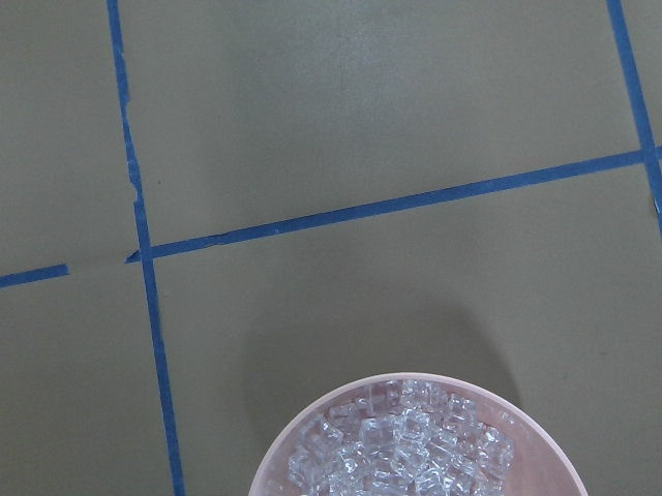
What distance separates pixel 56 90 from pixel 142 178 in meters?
0.116

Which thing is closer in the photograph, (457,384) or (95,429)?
(457,384)

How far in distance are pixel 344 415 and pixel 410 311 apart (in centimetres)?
9.6

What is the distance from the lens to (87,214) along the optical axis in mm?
412

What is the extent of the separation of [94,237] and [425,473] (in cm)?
32.3

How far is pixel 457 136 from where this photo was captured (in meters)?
0.377

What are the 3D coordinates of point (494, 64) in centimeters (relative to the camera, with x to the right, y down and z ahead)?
(12.8, -14.4, 37.7)

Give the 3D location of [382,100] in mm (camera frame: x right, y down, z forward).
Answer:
(40, -118, 386)

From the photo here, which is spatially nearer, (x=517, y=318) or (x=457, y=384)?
(x=457, y=384)

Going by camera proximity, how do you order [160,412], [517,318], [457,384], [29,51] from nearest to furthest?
[457,384], [517,318], [160,412], [29,51]

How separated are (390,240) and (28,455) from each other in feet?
1.171

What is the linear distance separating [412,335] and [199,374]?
6.93 inches

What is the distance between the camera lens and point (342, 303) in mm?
381

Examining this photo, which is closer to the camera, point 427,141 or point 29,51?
point 427,141

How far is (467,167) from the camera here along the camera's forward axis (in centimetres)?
37.5

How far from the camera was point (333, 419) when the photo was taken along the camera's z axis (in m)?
0.324

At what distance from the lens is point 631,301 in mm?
355

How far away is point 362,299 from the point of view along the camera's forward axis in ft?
1.242

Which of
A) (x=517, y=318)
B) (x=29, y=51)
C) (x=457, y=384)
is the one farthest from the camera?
(x=29, y=51)

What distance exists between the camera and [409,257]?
0.376m

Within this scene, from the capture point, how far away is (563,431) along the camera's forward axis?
0.355 m

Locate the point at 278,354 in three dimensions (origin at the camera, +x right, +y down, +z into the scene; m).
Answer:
(-0.043, 0.087, 0.384)

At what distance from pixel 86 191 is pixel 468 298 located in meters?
0.332
